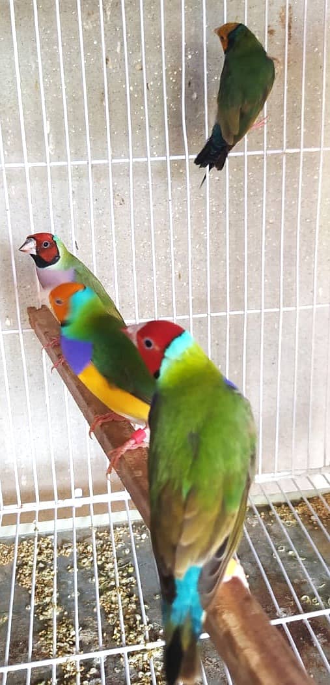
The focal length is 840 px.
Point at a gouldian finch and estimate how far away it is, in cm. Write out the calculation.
Position in the image: (103, 357)
Edge pixels: (64, 283), (145, 438)
Apparent size = √((145 - 64)² + (438 - 283)²) = 175 px
True size ≈ 8.0 cm
Distance from the camera = focal length · true size / apparent size = 840 · 8.0 / 175 = 38.4 cm
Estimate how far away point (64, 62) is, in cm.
46.7
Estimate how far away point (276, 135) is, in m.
0.504
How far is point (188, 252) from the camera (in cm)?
51.7
